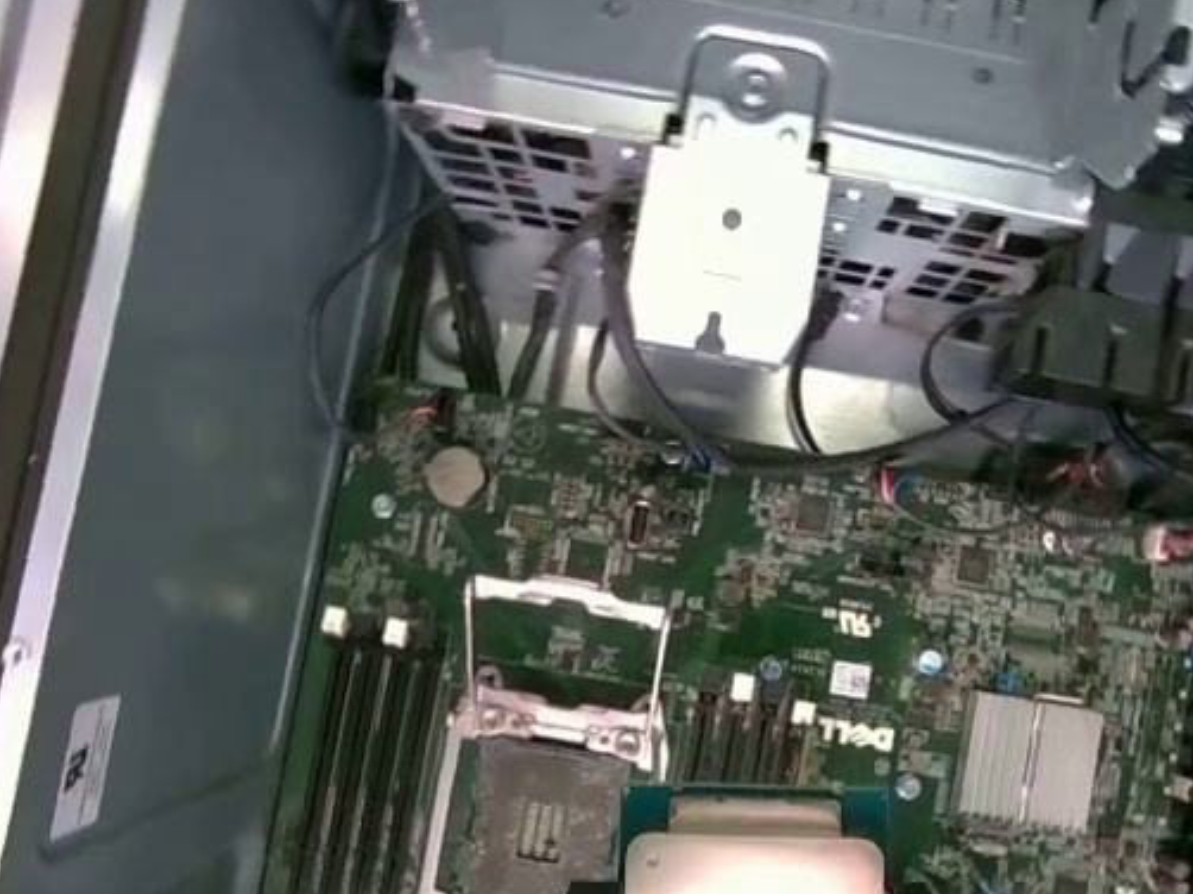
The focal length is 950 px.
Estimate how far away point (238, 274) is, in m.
0.23
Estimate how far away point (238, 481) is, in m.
0.26
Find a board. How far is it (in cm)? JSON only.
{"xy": [859, 640], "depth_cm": 32.5}
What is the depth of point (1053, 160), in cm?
24.8
